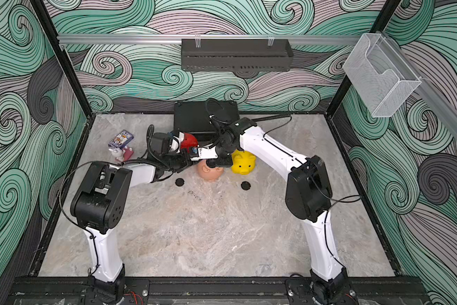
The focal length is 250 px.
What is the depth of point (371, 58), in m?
0.959
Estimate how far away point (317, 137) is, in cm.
116.1
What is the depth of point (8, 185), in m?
0.758
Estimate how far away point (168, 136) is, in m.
0.821
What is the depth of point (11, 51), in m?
0.767
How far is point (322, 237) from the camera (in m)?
0.600
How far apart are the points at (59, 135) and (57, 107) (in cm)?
11.4
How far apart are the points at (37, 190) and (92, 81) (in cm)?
51.9
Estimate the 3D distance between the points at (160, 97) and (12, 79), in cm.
59.4
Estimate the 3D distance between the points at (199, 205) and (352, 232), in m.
0.536
